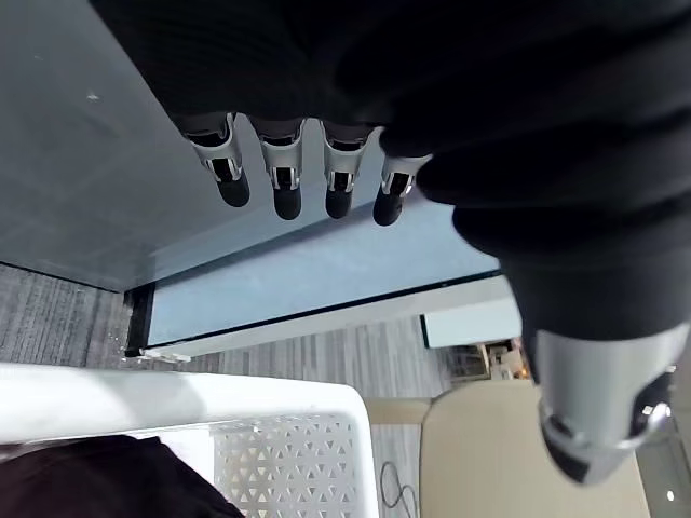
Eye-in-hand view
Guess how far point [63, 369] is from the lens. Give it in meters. About 0.082 meters from the camera.
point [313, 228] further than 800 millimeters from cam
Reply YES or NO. NO
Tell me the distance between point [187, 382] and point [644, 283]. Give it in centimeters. They're about 12.9 centimeters apart.
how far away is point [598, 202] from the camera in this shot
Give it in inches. It's about 2.5 inches away.
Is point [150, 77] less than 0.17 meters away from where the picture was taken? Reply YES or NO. YES
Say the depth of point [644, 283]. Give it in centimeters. Looks like 6.6 centimeters.
